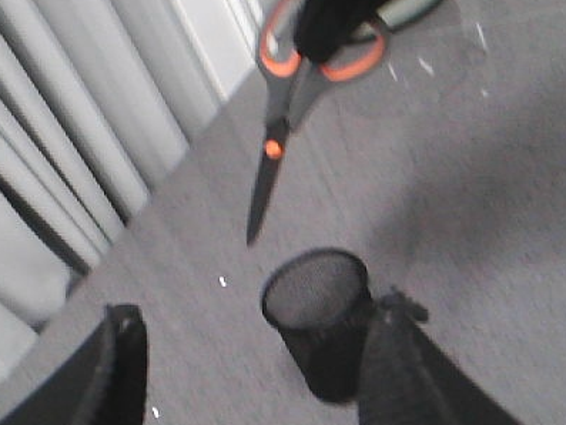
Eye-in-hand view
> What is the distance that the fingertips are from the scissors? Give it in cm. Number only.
34
